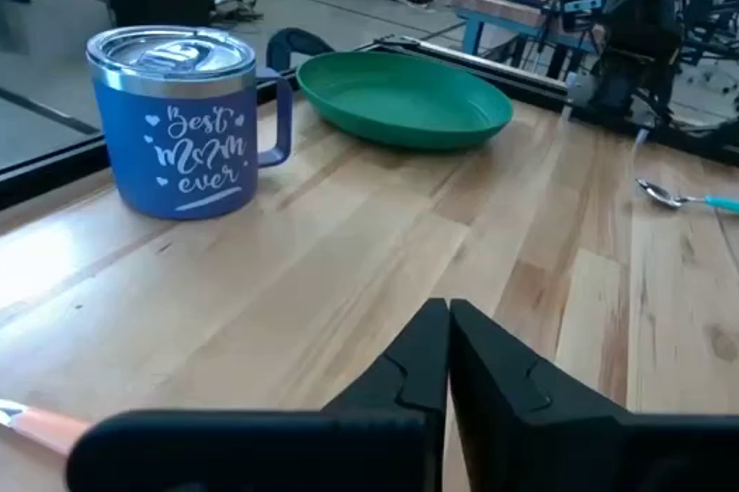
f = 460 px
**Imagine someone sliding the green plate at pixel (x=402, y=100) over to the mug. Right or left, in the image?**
left

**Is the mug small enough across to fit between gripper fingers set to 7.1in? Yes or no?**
yes

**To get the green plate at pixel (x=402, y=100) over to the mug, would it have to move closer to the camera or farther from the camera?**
closer

